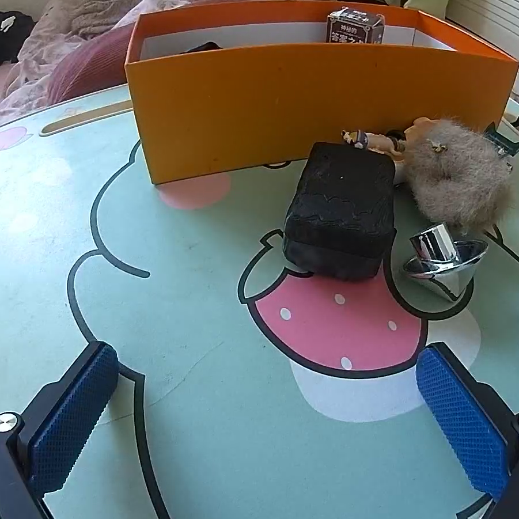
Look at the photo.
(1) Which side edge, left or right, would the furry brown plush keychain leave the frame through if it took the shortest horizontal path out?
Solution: right
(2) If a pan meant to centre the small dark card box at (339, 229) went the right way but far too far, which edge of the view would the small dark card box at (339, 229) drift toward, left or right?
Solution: left
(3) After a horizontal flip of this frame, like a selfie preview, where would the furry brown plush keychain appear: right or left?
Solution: left
